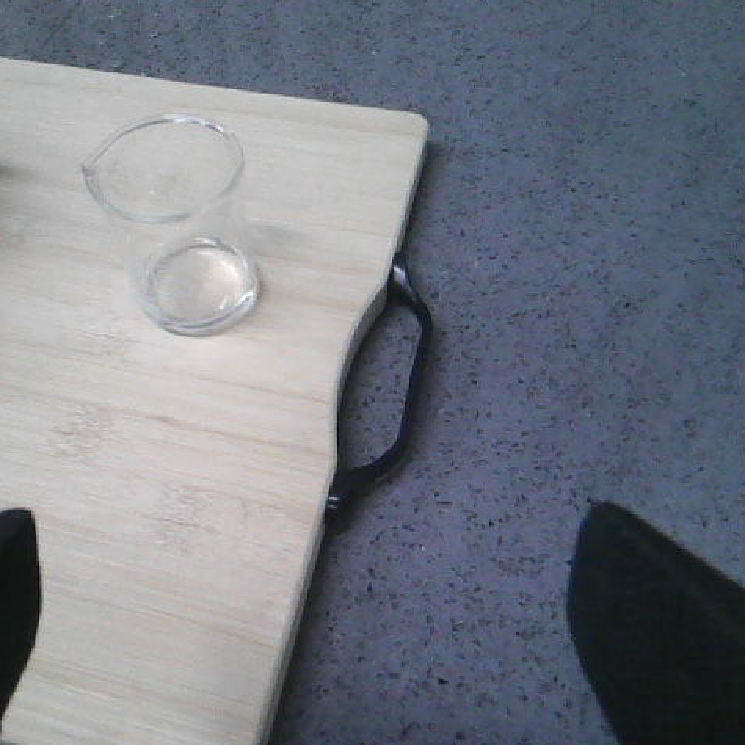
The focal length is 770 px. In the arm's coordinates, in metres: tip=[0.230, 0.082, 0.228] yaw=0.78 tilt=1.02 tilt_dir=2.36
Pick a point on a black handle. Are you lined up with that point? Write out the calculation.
Black handle: pixel (352, 479)
Going straight down, the gripper lands at: (333, 732)
Gap right in the picture ≈ 0.010 m
Gap up in the picture ≈ 0.069 m
Picture right, in the arm's axes = (cos(yaw), sin(yaw)) = (cos(0.78), sin(0.78)) = (0.711, 0.703)
Picture up, in the arm's axes = (-sin(yaw), cos(yaw)) = (-0.703, 0.711)
Move = gap right × picture right + gap up × picture up = 0.010 × (0.711, 0.703) + 0.069 × (-0.703, 0.711) = (-0.041, 0.056) m
Goal = tip + move = (0.230, 0.082) + (-0.041, 0.056) = (0.189, 0.138) m
Distance to move = √((-0.041)² + 0.056²) = 0.069 m
Lined up (within 0.02 m)? 0.069 ≥ 0.02, so no
